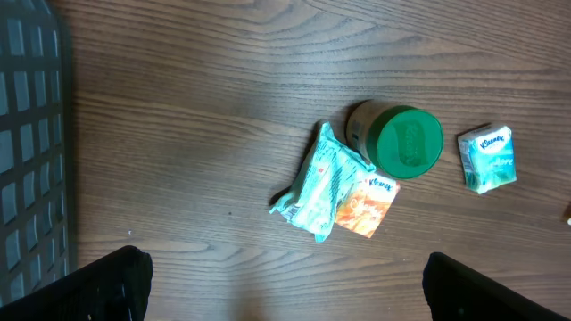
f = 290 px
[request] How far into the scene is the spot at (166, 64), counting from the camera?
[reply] About 29.1 cm.
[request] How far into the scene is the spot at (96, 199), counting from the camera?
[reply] About 32.2 cm.
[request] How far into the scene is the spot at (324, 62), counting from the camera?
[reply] About 31.0 cm.
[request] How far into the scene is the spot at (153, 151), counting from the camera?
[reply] About 31.4 cm.
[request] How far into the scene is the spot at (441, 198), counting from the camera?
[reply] About 38.0 cm.
